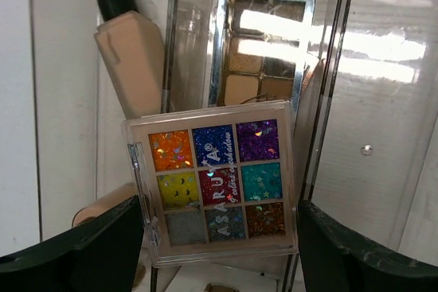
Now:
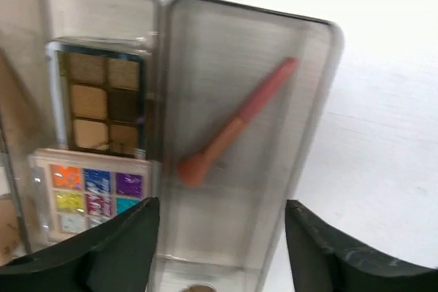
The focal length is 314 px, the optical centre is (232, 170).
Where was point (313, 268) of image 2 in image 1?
on the gripper
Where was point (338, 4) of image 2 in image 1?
out of view
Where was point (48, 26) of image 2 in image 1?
[206, 4]
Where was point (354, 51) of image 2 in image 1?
out of view
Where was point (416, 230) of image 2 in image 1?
out of view
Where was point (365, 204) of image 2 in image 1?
out of view
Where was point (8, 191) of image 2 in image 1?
[131, 183]
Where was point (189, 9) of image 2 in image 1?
out of view
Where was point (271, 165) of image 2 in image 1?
[431, 149]
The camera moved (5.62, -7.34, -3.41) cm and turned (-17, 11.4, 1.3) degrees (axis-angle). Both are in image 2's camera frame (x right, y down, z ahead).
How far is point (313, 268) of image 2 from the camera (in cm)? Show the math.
Match in image 1: it moves with the camera, so can't triangulate
Depth ≈ 9.6 cm
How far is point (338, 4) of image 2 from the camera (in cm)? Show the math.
Match in image 1: out of view, so can't triangulate
Depth ≈ 18.6 cm
